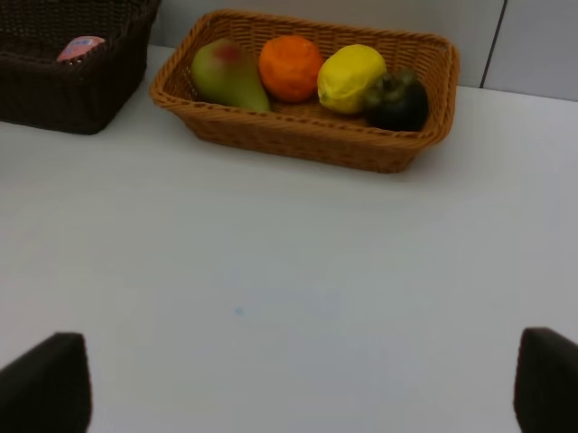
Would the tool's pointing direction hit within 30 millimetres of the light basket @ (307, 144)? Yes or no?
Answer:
no
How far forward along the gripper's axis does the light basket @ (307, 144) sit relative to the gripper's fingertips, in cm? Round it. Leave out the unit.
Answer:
42
